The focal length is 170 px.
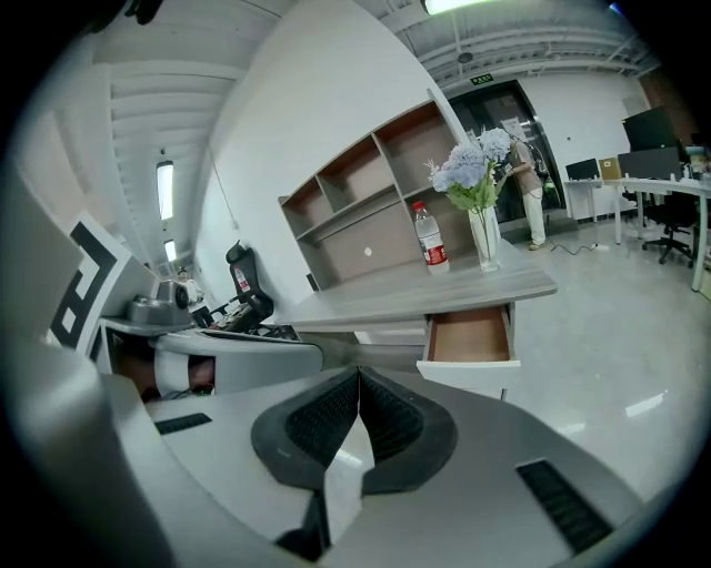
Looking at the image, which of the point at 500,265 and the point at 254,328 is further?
the point at 254,328

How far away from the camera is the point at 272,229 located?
1.176 meters

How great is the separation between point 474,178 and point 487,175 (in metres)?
0.037

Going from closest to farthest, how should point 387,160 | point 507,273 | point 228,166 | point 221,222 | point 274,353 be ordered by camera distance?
1. point 274,353
2. point 507,273
3. point 387,160
4. point 228,166
5. point 221,222

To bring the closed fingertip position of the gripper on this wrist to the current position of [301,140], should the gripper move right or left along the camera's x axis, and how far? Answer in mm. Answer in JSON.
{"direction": "left", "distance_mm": 316}

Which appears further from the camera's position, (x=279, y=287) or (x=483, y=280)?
(x=279, y=287)

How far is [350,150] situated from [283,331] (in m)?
1.767

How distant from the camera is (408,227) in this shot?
712 millimetres

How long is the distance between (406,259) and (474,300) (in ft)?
1.663

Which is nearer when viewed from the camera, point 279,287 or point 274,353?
point 274,353

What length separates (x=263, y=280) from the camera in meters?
1.560

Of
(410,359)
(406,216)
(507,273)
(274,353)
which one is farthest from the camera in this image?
(410,359)

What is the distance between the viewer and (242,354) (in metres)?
0.071

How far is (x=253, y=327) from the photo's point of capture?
54.98 inches

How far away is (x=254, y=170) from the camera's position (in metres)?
1.020

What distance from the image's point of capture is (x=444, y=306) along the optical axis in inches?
12.75

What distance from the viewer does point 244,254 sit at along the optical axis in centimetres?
148.2

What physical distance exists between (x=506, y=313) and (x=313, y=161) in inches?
41.21

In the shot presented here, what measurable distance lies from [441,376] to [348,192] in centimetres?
83.2

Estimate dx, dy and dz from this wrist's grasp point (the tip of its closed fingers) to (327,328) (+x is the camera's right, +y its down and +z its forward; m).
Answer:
(-0.110, 0.116, 0.495)

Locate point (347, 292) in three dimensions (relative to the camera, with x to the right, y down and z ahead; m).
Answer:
(-0.051, 0.039, 0.730)

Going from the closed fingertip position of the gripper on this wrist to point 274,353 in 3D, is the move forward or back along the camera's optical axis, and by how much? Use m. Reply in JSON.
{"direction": "back", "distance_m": 0.019}

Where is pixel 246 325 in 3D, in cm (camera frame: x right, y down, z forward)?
(-99.4, 37.4, 129.4)

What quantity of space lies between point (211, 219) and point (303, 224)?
6.290 ft

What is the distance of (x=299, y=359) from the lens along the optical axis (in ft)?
0.327

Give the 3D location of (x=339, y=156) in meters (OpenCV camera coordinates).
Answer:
(-0.080, -0.525, 0.594)

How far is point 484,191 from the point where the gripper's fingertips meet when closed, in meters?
0.372
